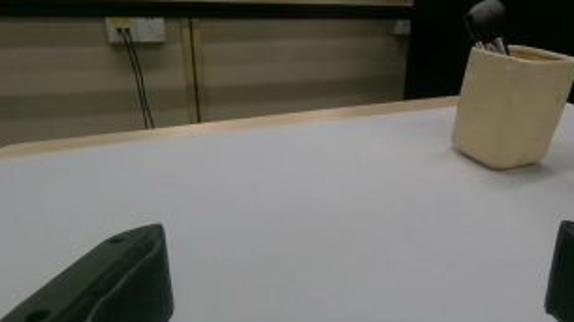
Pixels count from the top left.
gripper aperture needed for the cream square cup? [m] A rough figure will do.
0.10
